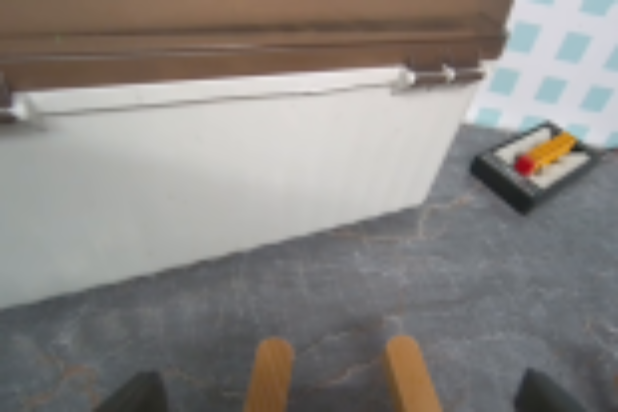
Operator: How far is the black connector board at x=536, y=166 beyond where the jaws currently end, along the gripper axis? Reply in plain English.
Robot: Roughly 25.5 cm.
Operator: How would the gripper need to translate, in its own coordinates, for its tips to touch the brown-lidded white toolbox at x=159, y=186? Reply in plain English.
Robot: 8.8 cm to the left, 0.6 cm up and 10.0 cm forward to reach the brown-lidded white toolbox at x=159, y=186.
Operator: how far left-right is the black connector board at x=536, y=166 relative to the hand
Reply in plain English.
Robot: Looks like 18.8 cm to the right.
